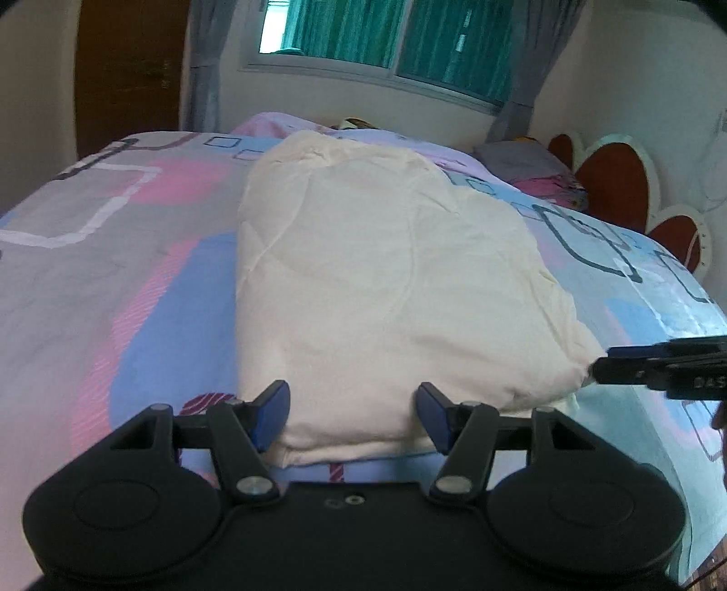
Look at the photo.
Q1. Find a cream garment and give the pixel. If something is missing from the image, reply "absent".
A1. x=381, y=282

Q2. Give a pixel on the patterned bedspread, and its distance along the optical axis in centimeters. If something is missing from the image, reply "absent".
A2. x=113, y=272, 22.3 centimeters

